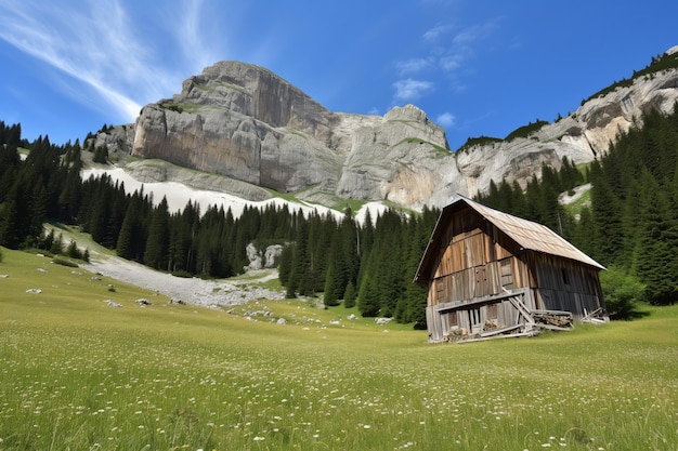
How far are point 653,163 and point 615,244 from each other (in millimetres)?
31493

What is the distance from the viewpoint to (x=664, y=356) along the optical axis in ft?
62.8

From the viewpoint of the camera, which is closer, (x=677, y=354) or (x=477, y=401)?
(x=477, y=401)

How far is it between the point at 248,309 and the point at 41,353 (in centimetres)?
5764

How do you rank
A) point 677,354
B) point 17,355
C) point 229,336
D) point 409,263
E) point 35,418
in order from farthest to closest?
point 409,263, point 229,336, point 677,354, point 17,355, point 35,418

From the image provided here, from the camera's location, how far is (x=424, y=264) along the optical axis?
43156 mm

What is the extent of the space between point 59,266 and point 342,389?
254ft

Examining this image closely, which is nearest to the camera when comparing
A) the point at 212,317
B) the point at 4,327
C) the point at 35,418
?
the point at 35,418

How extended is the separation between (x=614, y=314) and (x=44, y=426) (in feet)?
181

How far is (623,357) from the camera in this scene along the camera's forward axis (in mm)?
19594

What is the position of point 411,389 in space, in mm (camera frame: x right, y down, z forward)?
(2088, 4772, 10719)

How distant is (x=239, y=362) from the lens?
1748cm

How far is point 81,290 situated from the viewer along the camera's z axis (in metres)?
55.4

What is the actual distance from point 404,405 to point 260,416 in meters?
3.49

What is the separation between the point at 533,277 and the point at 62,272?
73.6 metres

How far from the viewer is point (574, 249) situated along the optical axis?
43.1 metres

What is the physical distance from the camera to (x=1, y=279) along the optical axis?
4912 cm

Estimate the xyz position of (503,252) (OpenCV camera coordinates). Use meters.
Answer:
(15.96, 2.63, 35.97)

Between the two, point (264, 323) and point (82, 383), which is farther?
point (264, 323)

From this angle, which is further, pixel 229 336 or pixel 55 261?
pixel 55 261

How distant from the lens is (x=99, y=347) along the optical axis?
19016 millimetres

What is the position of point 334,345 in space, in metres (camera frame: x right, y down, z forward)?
(-0.43, 10.55, 32.44)

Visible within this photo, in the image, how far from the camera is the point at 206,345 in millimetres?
25344
